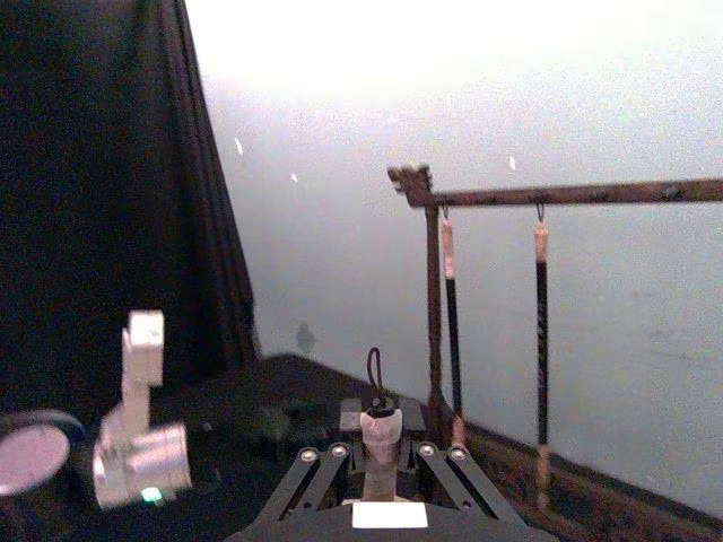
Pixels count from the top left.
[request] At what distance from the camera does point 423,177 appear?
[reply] Depth: 0.402 m.
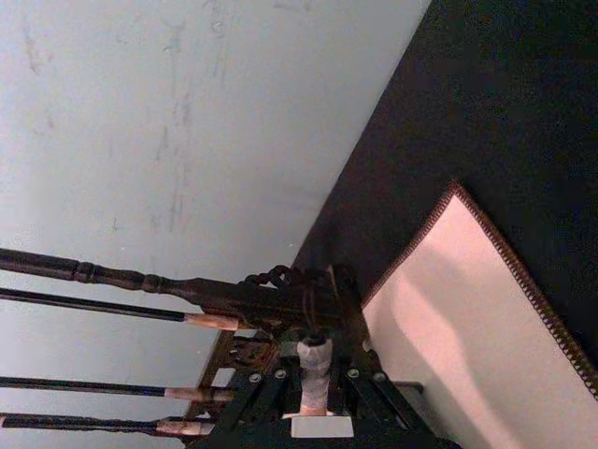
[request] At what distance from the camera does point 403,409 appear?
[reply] Depth: 0.118 m.
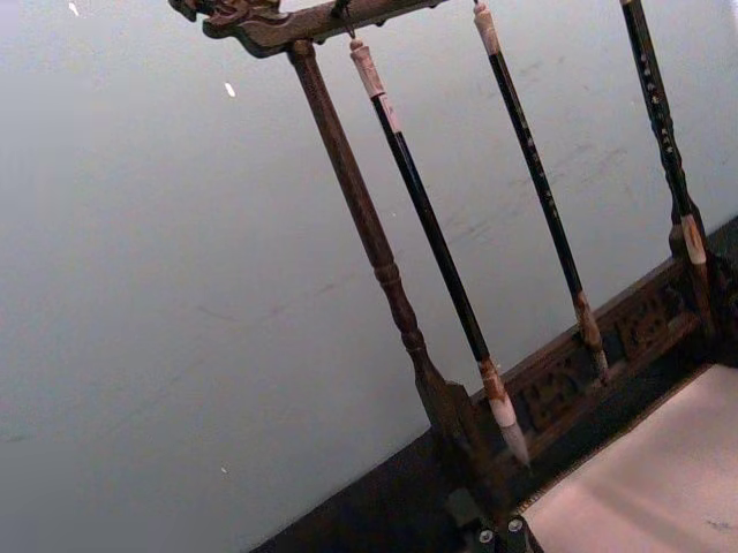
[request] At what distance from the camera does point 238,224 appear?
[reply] Depth: 0.354 m.
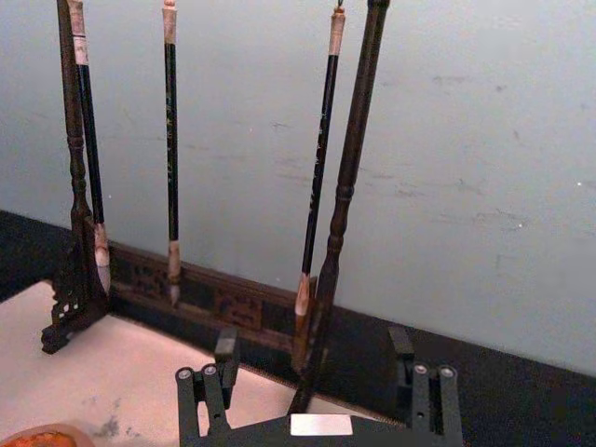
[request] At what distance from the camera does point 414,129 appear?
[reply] Depth: 0.381 m.
